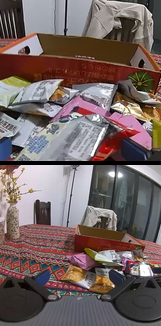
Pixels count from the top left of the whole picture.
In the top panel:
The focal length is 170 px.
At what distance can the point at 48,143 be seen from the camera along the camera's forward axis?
149mm

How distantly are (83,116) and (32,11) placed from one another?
1.41 m

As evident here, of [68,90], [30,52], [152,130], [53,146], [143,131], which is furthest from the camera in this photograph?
[30,52]

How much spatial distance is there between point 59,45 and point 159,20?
6.527 ft

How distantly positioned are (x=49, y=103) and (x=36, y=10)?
4.564 feet

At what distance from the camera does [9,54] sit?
12.47 inches

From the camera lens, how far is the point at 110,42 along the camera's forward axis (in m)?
0.50

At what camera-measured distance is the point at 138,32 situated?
1234 mm

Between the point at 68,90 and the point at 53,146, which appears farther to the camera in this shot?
the point at 68,90

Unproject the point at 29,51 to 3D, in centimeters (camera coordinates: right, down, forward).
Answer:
(-14.4, -8.4, 46.1)

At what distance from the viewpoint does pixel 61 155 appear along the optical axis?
13.3 centimetres

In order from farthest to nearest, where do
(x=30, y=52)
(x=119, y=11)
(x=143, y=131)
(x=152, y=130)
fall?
(x=119, y=11), (x=30, y=52), (x=152, y=130), (x=143, y=131)

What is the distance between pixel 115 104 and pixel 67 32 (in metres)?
1.74

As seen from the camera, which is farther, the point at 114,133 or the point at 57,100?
the point at 57,100

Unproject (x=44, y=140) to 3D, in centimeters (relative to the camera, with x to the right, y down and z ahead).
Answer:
(-3.4, 5.8, 15.4)

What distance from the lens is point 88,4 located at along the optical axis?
178.3cm

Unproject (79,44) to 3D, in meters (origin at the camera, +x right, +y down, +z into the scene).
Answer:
(-0.002, -0.111, 0.518)

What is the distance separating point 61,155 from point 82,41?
0.42 meters

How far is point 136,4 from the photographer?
1197 mm

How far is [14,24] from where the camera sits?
3.604 ft

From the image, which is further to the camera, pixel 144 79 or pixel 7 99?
pixel 144 79

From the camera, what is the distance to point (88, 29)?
4.254 feet

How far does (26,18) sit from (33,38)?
3.067ft
